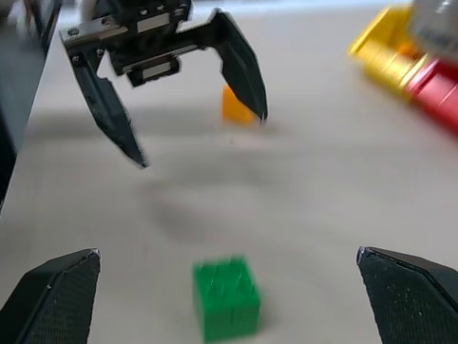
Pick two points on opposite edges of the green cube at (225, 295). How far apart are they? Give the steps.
Real size ≈ 4.2 cm
Edge pixels: (218, 261), (234, 336)
Apparent size = √((234 − 218)² + (336 − 261)²) = 77 px
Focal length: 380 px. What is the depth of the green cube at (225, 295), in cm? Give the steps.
Depth = focal length × real size ÷ apparent size = 380 × 4.2 ÷ 77 = 20.7 cm
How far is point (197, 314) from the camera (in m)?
0.214
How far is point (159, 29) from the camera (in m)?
0.251
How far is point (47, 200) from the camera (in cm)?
30.1
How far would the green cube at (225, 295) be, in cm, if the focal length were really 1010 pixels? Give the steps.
Depth = focal length × real size ÷ apparent size = 1010 × 4.2 ÷ 77 = 55.1 cm
